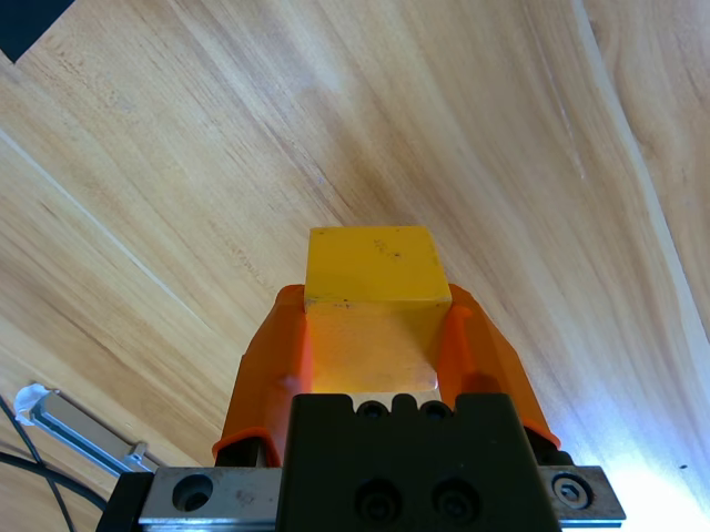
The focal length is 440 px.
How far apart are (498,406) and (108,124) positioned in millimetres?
187

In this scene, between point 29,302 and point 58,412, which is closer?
point 29,302

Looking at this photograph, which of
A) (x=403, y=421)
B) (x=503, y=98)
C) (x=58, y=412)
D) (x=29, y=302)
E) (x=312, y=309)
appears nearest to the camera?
(x=403, y=421)

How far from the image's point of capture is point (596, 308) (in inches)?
8.73

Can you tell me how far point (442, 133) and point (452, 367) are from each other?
4.11 inches

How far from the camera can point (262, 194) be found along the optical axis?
0.195m

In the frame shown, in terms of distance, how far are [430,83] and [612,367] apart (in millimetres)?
186

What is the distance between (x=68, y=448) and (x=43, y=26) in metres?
0.262

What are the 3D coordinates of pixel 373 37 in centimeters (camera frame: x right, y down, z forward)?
(0.7, -8.9, 16.2)

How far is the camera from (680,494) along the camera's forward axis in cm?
30.1

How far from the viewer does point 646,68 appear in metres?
0.164

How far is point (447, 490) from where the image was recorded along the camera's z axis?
66 mm

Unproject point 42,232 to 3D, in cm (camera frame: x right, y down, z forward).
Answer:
(-15.1, -2.1, 20.8)

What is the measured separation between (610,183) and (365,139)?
108mm

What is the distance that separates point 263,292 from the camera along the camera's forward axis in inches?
8.78

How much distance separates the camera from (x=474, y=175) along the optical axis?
0.188 metres

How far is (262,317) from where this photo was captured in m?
0.231

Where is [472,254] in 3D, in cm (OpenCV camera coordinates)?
(5.6, -1.0, 20.8)

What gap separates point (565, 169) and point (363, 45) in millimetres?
99

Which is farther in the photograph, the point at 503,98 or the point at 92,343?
the point at 92,343

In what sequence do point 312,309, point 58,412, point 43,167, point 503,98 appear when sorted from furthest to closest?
point 58,412
point 43,167
point 503,98
point 312,309

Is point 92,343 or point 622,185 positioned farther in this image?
point 92,343

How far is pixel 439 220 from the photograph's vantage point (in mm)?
199
